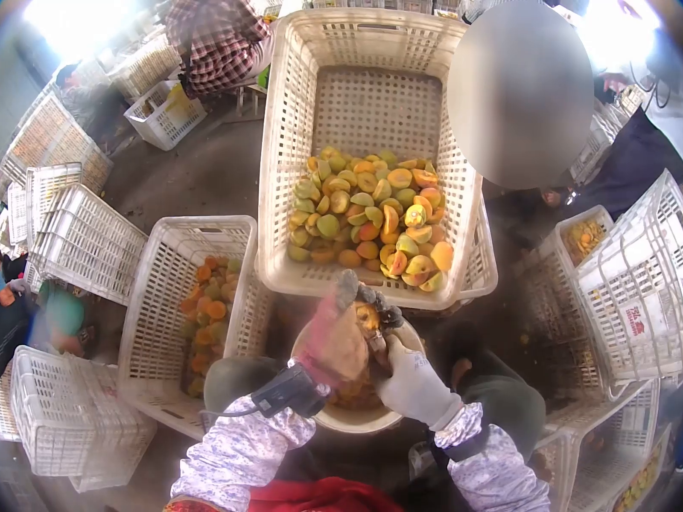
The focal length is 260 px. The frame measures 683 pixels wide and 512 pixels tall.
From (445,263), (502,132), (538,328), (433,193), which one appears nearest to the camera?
(445,263)

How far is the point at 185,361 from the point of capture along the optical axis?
74.1cm

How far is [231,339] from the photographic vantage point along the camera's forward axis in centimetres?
47.7

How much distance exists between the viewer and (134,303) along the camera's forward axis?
520 millimetres

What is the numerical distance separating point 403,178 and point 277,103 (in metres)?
0.29

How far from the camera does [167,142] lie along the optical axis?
1.08 metres

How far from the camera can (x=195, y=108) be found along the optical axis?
1125 millimetres

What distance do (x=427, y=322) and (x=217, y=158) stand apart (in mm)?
1089

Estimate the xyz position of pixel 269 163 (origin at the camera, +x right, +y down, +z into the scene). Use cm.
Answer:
(-11.8, -15.4, 40.4)

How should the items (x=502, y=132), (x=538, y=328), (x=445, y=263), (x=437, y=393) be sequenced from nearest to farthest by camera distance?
1. (x=437, y=393)
2. (x=445, y=263)
3. (x=538, y=328)
4. (x=502, y=132)

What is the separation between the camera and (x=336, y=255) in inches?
22.64

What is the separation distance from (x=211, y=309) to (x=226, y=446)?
0.52 m

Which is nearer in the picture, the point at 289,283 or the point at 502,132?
the point at 289,283

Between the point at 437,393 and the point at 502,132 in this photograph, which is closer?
the point at 437,393

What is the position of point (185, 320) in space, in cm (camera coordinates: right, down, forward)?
(-50.6, 20.4, 72.4)

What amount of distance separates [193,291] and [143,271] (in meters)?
0.21

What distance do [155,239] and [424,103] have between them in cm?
79.3

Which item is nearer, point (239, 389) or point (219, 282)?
point (239, 389)

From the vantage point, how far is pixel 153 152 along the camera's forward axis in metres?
1.16

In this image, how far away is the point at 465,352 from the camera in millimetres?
631

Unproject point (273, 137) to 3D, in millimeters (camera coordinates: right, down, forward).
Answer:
(-111, -197, 394)

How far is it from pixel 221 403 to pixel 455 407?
0.29 metres

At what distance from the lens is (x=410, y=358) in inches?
10.58
